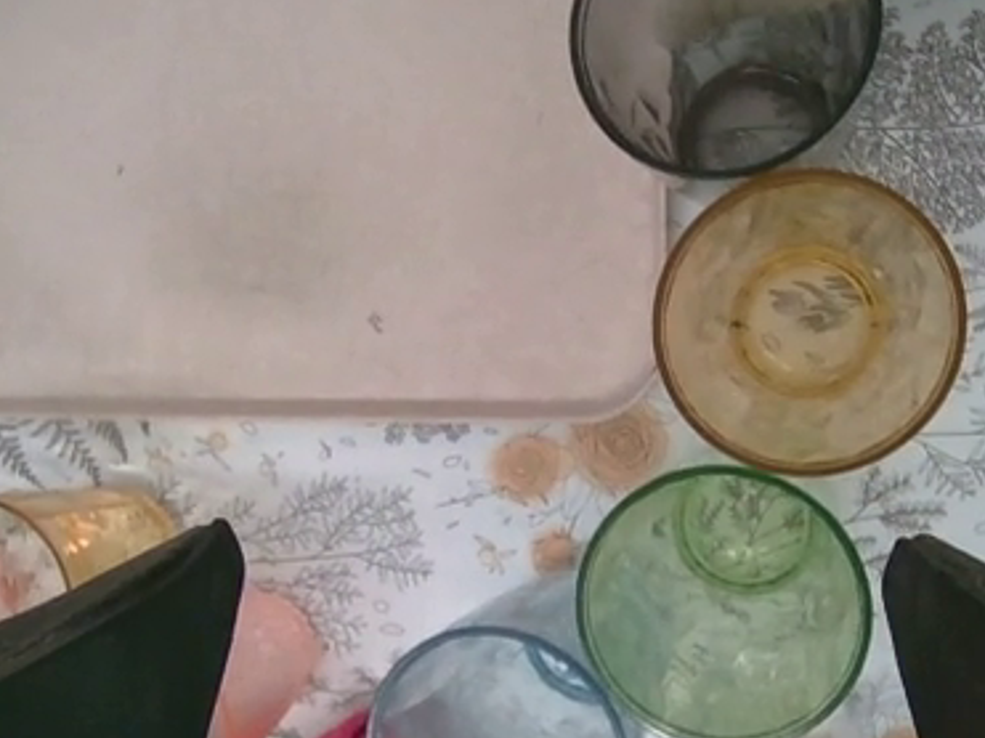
Along where the gripper points, the separation between its tips and the green tumbler at (723, 601) is 2.9 in.
Measured sideways from the fingers, the position of the green tumbler at (723, 601) is 1.8 in to the right.
